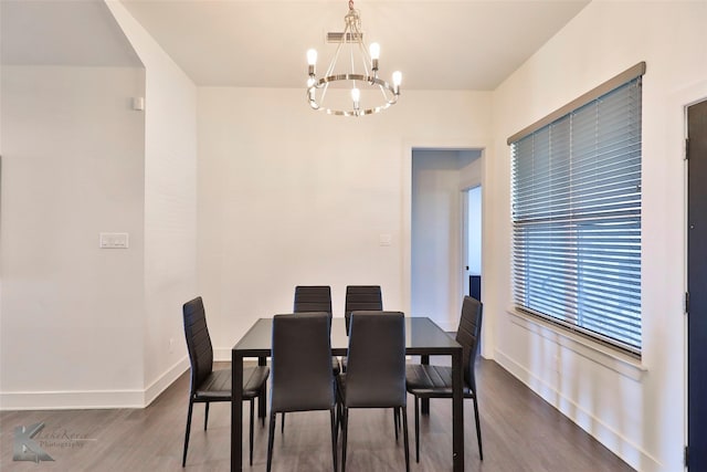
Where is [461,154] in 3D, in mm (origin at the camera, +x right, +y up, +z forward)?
(1564, 1187, 5340)

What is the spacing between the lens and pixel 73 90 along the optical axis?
2959mm

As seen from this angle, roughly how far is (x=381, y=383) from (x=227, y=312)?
8.48ft

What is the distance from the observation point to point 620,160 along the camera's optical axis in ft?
7.61

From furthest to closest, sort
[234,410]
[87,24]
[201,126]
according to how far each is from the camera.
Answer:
[201,126]
[87,24]
[234,410]

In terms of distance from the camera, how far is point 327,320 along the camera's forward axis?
6.59 ft

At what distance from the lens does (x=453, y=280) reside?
5320 mm

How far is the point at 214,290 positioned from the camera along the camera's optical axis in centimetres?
411

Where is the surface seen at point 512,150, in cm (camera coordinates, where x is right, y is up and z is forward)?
(164, 88, 380)

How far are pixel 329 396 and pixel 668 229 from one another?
2.04m

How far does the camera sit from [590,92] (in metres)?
2.55

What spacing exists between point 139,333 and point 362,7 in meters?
3.05

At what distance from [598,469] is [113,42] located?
4345 mm

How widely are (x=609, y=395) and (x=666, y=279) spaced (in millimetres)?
892

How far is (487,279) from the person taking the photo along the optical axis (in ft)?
13.9

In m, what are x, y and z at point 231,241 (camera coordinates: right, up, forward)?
(-1.37, -0.06, 4.12)

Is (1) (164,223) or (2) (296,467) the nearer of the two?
(2) (296,467)

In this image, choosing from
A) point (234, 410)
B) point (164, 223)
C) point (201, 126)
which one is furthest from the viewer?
point (201, 126)

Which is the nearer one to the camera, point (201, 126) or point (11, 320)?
point (11, 320)

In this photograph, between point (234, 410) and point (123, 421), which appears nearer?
point (234, 410)

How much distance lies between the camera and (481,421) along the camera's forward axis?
273cm

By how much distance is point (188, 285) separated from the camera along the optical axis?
3.88m

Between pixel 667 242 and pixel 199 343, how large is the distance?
2772mm
